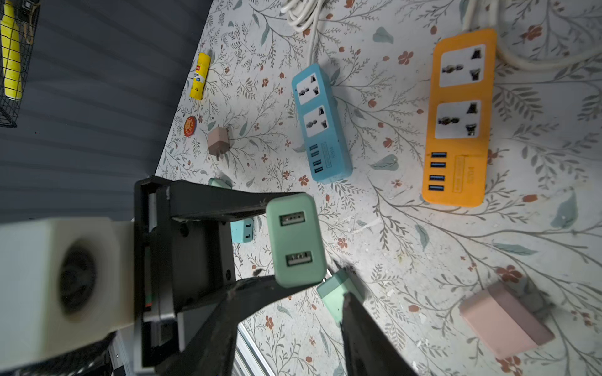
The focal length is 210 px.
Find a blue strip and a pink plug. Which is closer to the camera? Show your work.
Blue strip: at (320, 124), depth ≈ 29.1 cm
Pink plug: at (505, 321), depth ≈ 17.8 cm
Comparison: 17.8 < 29.1
Answer: pink plug
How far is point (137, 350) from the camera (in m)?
0.109
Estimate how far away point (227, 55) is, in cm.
47.2
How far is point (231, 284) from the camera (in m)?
0.161
